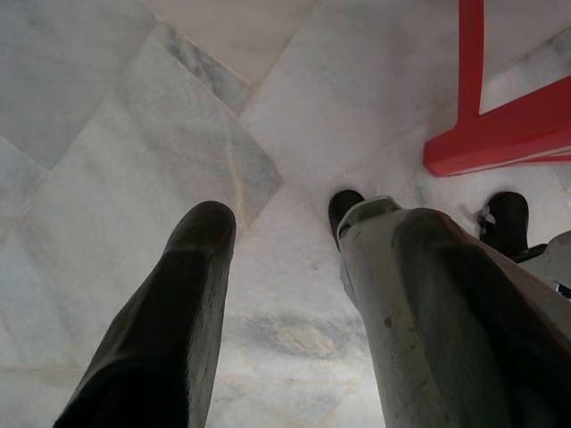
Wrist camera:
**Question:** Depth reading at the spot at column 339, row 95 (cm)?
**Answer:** about 61.2 centimetres

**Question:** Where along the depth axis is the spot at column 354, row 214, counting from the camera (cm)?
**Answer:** about 31.4 centimetres

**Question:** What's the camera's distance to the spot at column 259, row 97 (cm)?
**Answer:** about 61.4 centimetres

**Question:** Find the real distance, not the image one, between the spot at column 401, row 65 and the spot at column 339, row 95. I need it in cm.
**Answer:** about 11.4 centimetres

